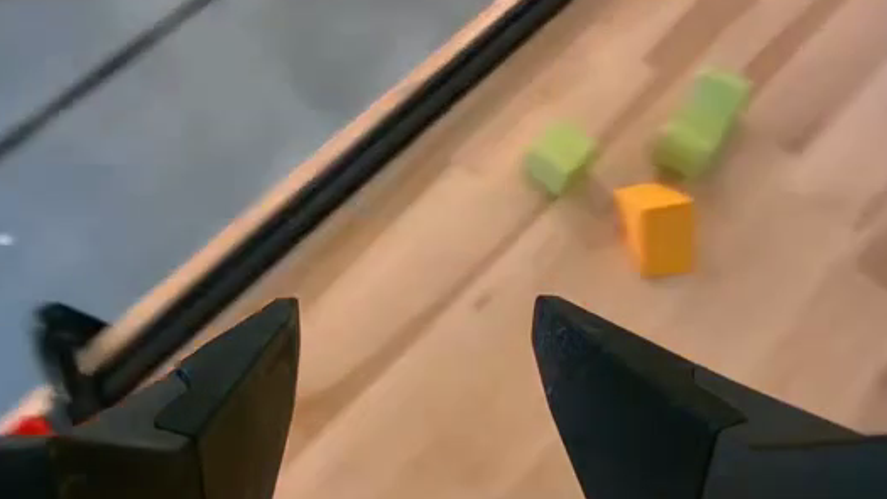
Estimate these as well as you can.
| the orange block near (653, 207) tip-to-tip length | 53 mm |
